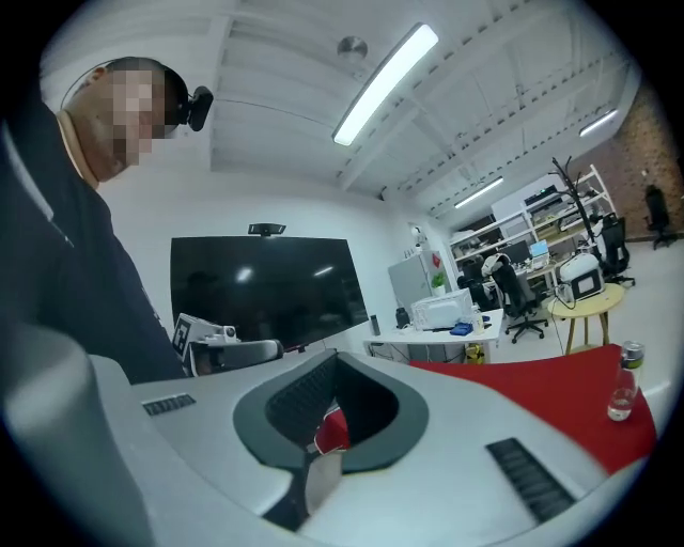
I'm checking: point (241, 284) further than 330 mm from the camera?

yes

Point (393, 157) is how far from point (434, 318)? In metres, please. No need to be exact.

It's about 2.19 m.

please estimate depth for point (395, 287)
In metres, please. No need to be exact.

Point (395, 287) sits about 2.06 m away.

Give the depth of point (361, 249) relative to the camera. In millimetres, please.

Its depth is about 2020 mm.

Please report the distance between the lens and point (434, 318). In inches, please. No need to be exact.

It's 46 in away.

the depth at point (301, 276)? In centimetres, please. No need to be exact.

Point (301, 276) sits about 105 cm away.

